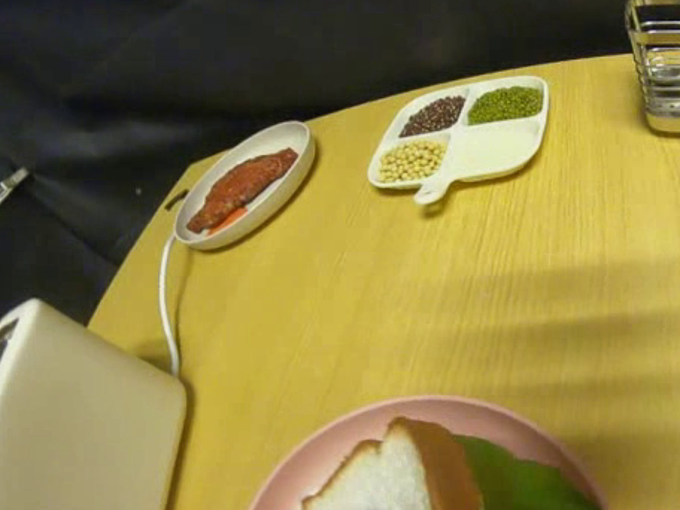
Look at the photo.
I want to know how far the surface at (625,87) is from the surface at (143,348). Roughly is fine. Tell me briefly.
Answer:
Roughly 58 centimeters.
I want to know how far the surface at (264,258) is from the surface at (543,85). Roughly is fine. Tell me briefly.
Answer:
Roughly 33 centimeters.
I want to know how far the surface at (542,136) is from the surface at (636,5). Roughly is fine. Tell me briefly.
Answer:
Roughly 16 centimeters.
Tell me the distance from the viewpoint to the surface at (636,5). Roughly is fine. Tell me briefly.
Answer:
29 centimeters from the camera.
